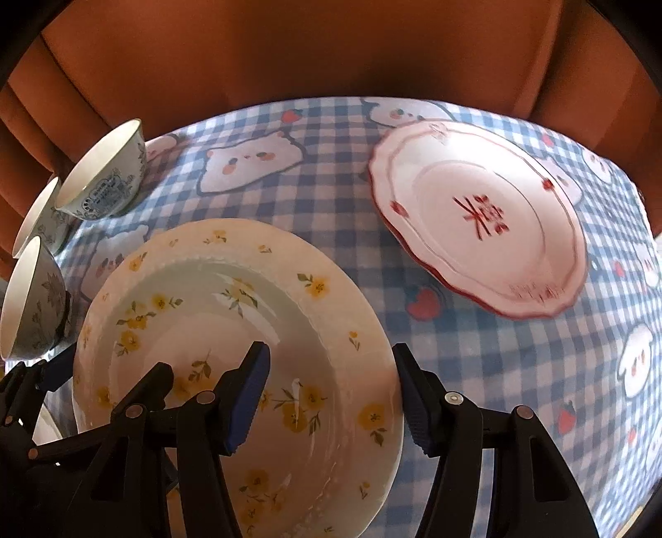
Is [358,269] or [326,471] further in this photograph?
[358,269]

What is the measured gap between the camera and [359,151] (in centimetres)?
20.1

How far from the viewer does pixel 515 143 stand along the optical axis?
20.9cm

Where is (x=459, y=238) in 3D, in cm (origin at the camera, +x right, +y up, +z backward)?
(8.7, 3.1, -15.4)

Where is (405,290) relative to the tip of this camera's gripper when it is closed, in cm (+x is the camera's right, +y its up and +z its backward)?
(4.4, 3.3, -1.8)

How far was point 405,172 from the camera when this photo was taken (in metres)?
0.16

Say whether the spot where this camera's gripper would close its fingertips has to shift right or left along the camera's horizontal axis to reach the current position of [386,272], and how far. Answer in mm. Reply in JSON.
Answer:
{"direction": "right", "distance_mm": 33}

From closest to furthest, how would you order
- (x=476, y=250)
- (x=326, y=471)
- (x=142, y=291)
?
(x=326, y=471) < (x=142, y=291) < (x=476, y=250)

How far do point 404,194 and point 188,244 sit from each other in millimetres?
135

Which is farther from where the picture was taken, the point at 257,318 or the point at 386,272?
the point at 386,272

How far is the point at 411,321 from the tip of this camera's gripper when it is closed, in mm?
49

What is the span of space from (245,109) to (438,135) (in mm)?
225

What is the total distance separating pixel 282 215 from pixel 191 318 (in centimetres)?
9.4

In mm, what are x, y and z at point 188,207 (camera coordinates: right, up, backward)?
(-122, 67, -189)

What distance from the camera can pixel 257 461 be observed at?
10.7cm

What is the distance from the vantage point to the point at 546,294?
0.354 feet

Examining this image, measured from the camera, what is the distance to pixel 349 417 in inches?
3.52

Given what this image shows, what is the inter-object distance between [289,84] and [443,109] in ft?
0.59

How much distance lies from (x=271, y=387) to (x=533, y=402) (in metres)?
0.16

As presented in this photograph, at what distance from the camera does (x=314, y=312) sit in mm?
107

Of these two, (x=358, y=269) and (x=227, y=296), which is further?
(x=358, y=269)

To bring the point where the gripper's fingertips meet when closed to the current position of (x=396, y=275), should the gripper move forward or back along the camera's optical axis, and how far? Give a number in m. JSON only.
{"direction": "forward", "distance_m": 0.022}

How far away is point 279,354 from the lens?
0.12 metres

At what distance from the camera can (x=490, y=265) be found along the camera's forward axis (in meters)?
0.15

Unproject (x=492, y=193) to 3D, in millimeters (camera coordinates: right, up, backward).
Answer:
(132, 73, -165)

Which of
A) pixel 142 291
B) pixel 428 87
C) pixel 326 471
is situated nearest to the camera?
pixel 326 471

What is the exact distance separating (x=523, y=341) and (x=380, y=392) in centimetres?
11.1
